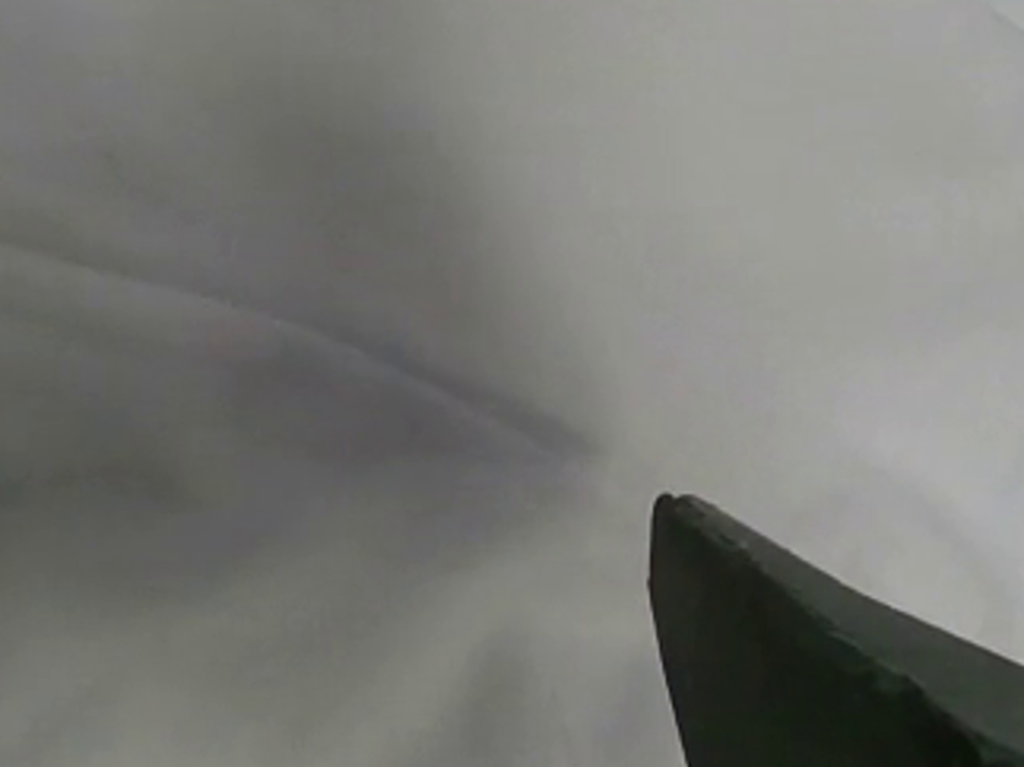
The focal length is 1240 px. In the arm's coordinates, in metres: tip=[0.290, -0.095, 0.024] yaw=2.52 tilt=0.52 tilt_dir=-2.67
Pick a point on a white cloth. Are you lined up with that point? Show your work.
White cloth: at (125, 52)
Where the gripper would land: (259, 463)
Error right in the picture: about -0.014 m
Error up in the picture: about 0.054 m
Picture right, in the arm's axes = (cos(yaw), sin(yaw)) = (cos(2.52), sin(2.52)) = (-0.813, 0.582)
Picture up, in the arm's axes = (-sin(yaw), cos(yaw)) = (-0.582, -0.813)
Move = error right * picture right + error up * picture up = -0.014 * (-0.813, 0.582) + 0.054 * (-0.582, -0.813) = (-0.020, -0.052) m
New position = tip + move = (0.290, -0.095) + (-0.020, -0.052) = (0.270, -0.147) m
Length of the move = sqrt((-0.020)^2 + (-0.052)^2) = 0.056 m
Lined up (within 0.02 m)? 0.056 >= 0.02, so no
